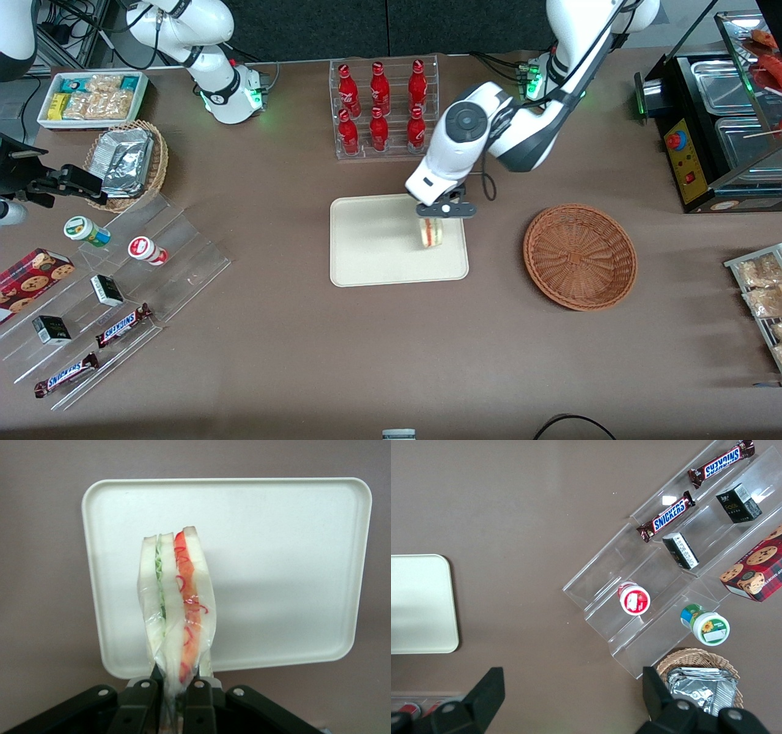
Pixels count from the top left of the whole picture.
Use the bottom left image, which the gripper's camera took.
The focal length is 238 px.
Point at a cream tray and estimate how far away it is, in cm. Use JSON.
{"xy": [280, 562], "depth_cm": 33.3}
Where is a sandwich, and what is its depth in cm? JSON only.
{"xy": [177, 605], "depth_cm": 15.3}
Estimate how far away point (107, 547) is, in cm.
30.5
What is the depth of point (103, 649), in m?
0.331
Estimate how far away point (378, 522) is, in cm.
33.6
